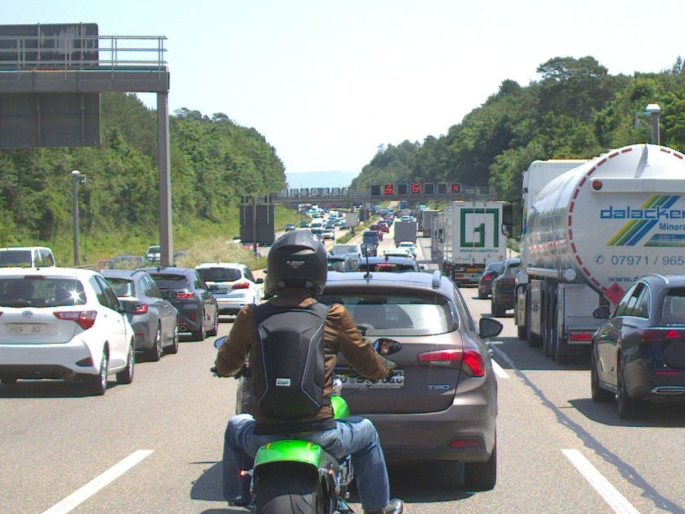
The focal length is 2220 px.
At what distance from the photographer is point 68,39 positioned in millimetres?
73410

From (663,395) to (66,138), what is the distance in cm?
5394

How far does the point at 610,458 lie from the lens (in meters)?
17.7

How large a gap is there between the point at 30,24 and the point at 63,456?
5697cm

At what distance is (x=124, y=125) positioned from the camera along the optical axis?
73030 mm

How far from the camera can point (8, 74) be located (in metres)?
72.1

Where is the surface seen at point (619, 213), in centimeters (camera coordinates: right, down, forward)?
(412, -63, 3282)

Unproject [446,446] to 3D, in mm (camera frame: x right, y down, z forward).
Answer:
(654, 1189, 13933)

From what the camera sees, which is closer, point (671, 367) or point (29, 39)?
point (671, 367)

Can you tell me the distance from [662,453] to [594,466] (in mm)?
1532

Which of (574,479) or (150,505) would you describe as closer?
(150,505)

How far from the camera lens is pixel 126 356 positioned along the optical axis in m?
26.5

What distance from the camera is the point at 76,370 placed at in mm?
26015

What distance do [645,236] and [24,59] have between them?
4310 cm

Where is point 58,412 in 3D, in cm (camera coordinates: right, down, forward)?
(-292, 159, 2288)

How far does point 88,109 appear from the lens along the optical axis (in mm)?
73425

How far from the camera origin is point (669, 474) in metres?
16.3

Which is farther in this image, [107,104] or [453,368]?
[107,104]

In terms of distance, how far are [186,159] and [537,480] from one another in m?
56.9

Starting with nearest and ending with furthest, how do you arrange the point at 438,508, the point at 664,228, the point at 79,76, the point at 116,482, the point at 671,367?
the point at 438,508 < the point at 116,482 < the point at 671,367 < the point at 664,228 < the point at 79,76

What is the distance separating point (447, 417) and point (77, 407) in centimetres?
1043

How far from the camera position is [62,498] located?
48.1 ft

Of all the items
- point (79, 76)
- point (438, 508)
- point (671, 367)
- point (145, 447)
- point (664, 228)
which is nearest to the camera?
point (438, 508)
